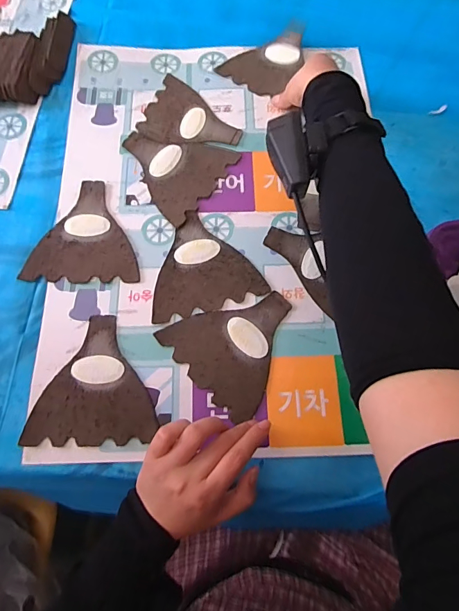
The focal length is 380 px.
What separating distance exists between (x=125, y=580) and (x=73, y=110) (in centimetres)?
51.9

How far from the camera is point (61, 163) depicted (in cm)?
46.8

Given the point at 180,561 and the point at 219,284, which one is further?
the point at 180,561

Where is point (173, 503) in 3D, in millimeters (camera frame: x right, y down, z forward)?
(-44, 158, 306)

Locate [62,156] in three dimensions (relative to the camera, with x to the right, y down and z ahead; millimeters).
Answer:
(-205, -183, 470)

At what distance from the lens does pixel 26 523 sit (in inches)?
24.44

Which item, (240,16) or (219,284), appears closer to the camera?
(219,284)

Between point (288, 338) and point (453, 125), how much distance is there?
358 millimetres

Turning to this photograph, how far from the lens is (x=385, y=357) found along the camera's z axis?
262mm

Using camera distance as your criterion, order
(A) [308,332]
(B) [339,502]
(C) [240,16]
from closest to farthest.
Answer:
(B) [339,502] < (A) [308,332] < (C) [240,16]

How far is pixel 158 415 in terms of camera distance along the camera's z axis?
1.216ft

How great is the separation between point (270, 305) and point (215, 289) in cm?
6.1

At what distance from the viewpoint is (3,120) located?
0.483 meters

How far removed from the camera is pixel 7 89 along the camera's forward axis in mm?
476

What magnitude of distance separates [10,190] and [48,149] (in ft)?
0.223

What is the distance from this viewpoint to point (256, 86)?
506mm

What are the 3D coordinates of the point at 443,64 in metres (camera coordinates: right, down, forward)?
(0.289, -0.326, 0.520)

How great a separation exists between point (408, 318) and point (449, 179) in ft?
0.959

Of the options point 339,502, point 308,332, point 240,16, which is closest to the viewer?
point 339,502

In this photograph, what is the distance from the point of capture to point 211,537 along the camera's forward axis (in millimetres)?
491

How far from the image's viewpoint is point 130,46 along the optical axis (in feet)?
1.776

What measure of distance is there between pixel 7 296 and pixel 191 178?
24.3 centimetres

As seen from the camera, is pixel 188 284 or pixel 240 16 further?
pixel 240 16
